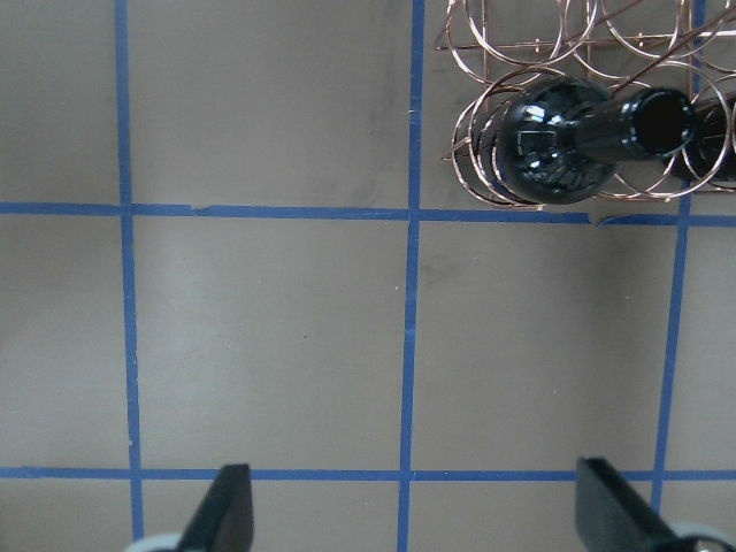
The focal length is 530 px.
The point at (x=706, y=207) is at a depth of 46.3 cm.
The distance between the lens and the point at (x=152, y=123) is 44.2 cm.
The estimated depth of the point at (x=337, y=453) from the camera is 48.6 cm.
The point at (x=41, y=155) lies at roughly 44.3 cm from the camera.
